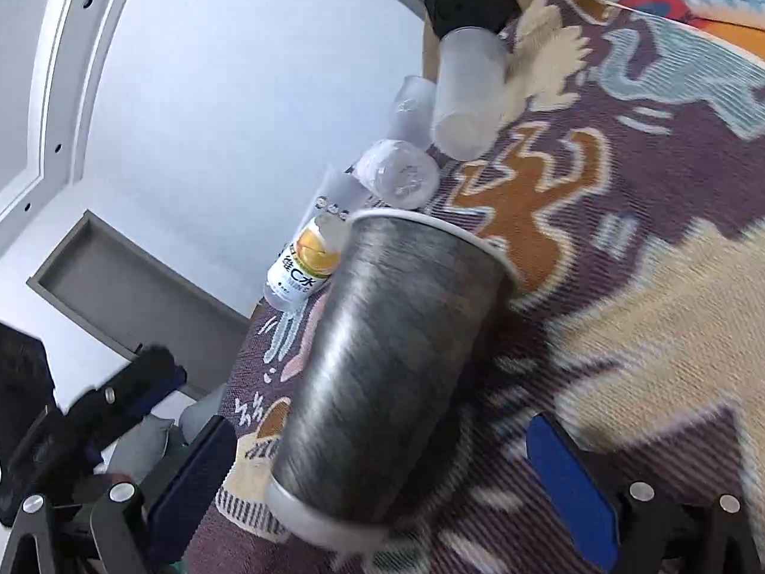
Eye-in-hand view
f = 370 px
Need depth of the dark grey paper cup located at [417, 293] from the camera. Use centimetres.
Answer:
13.2 centimetres
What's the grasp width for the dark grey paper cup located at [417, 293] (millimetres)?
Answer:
59 millimetres
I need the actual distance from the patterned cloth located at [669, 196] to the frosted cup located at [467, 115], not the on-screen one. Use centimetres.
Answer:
20.4 centimetres
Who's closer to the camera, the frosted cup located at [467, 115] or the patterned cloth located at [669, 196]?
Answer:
the patterned cloth
